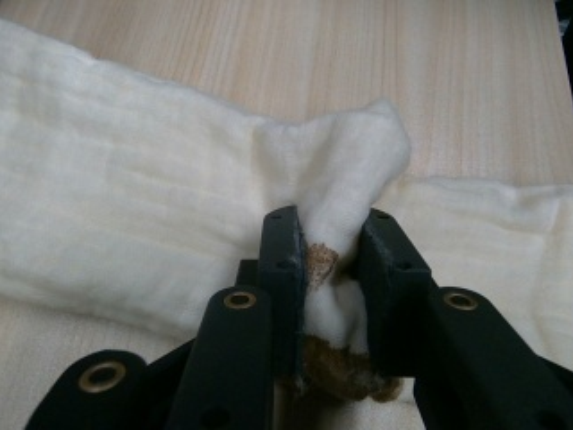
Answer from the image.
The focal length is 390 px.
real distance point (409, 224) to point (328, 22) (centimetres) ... 8.9
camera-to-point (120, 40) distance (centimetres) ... 14.3
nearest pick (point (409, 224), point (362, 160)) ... point (362, 160)
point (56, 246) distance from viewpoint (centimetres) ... 11.3
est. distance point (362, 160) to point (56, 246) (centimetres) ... 9.0
